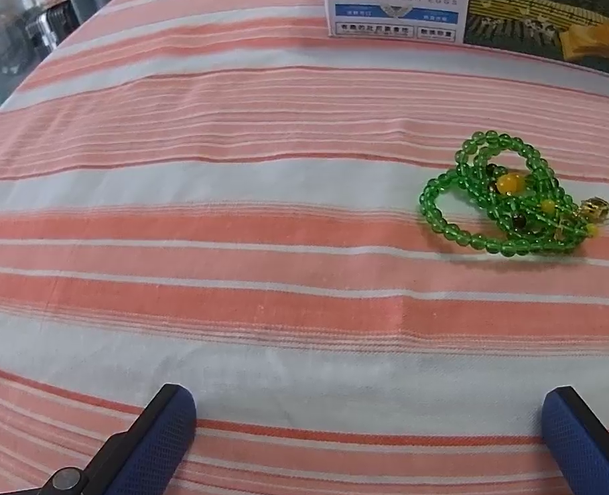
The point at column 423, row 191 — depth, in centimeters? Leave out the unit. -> 15.0
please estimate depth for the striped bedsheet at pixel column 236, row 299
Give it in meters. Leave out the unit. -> 0.135
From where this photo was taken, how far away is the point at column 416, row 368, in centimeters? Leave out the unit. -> 11.3
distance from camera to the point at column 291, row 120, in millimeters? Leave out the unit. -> 192
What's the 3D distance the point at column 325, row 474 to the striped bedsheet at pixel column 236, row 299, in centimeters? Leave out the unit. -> 6.3
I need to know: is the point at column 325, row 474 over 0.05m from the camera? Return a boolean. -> true
